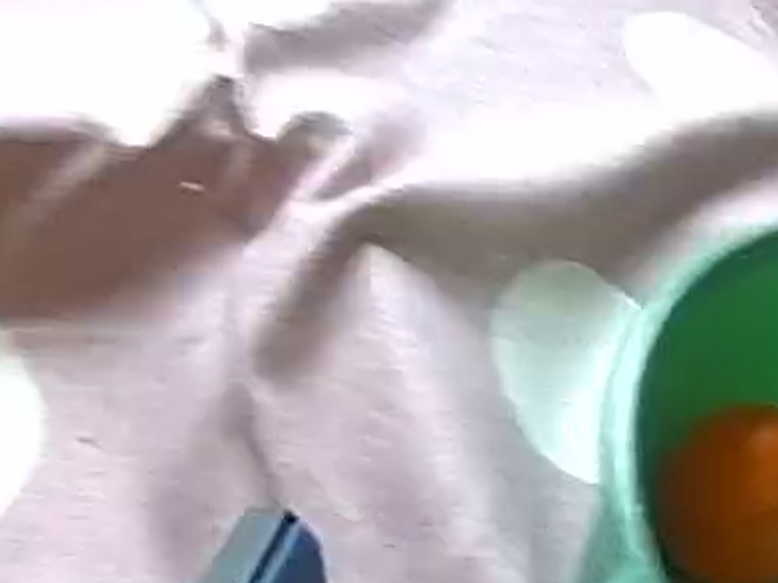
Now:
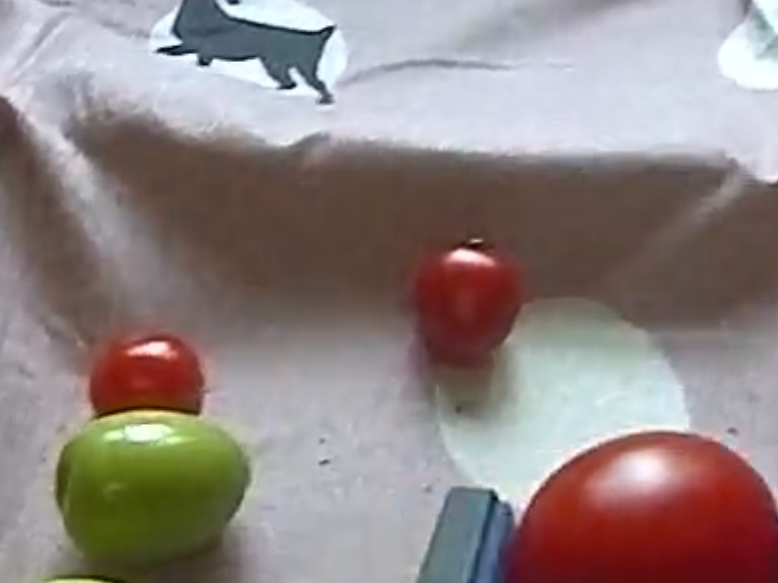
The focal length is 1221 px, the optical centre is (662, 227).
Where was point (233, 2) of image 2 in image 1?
out of view
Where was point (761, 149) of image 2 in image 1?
[140, 111]
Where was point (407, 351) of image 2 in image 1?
out of view
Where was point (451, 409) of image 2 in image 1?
out of view
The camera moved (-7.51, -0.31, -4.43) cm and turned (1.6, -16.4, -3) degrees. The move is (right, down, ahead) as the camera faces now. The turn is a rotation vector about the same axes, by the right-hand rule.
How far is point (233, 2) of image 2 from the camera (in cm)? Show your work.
Match in image 1: out of view, so can't triangulate
Estimated depth ~ 39.8 cm
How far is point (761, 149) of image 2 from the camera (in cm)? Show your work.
Match in image 1: (140, 111)
Lens distortion: too large to triangulate
Estimated depth ~ 36.2 cm
